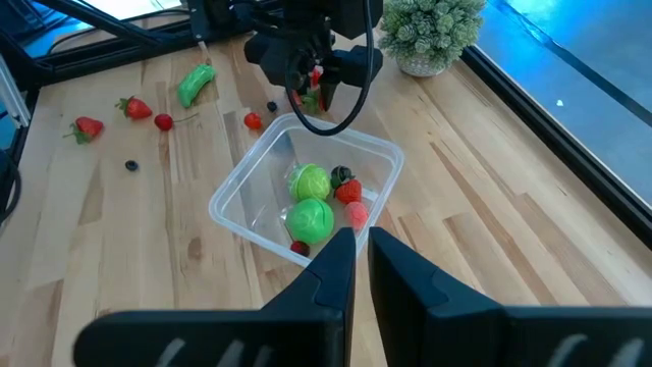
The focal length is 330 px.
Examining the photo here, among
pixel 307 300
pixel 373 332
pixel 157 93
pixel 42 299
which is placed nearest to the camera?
pixel 307 300

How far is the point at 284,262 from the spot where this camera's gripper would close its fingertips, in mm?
286

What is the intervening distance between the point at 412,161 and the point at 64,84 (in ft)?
2.181

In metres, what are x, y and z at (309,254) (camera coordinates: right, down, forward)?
(-0.023, 0.080, 0.378)

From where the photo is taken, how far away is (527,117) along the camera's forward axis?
47.0 cm

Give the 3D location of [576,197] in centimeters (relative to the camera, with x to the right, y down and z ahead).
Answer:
(29.9, 1.5, 39.5)

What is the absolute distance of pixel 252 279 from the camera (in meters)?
0.371

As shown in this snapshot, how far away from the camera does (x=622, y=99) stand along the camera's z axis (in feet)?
5.315

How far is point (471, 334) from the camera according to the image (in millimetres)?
43

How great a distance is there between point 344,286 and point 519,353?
0.035m

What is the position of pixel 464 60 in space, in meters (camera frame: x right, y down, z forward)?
(0.232, -0.213, 0.564)

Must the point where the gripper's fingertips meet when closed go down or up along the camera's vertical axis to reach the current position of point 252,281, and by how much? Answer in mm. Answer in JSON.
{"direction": "down", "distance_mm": 91}

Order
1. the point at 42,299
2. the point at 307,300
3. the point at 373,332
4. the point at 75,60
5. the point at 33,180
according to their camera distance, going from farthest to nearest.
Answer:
the point at 75,60
the point at 33,180
the point at 42,299
the point at 373,332
the point at 307,300

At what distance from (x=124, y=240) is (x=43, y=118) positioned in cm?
34.1

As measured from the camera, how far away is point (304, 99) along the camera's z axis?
20.29 inches

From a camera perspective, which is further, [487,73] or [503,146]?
[487,73]

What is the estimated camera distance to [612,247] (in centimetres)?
35.7

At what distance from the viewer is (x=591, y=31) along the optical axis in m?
1.945

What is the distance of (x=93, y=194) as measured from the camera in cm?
46.1

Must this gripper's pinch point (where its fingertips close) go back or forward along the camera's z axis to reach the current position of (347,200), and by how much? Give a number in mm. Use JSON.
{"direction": "forward", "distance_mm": 290}

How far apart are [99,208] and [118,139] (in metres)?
0.133

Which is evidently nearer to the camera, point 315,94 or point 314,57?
point 314,57

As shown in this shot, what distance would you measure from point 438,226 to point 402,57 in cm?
27.4

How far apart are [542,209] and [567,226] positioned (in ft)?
0.102

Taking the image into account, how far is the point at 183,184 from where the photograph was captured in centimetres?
45.9

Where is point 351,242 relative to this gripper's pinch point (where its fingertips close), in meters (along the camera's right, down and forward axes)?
(-0.004, -0.003, -0.017)

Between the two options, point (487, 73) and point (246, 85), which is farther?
point (246, 85)
